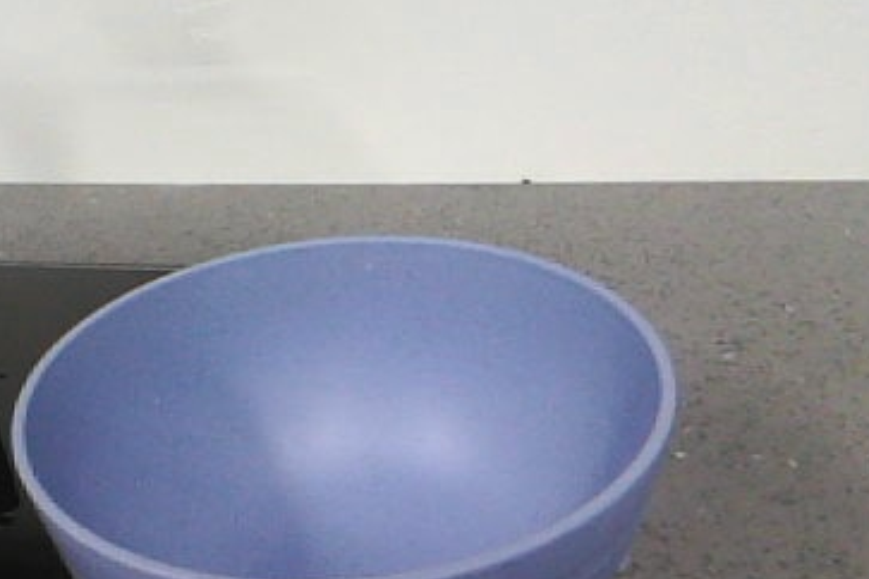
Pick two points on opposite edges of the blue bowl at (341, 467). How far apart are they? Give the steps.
Actual size ≈ 13.4 cm
Edge pixels: (10, 422), (641, 506)
Apparent size = √((641 − 10)² + (506 − 422)²) = 637 px
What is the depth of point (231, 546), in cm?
31.1
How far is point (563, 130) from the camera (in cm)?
54.0
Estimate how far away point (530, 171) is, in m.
0.552
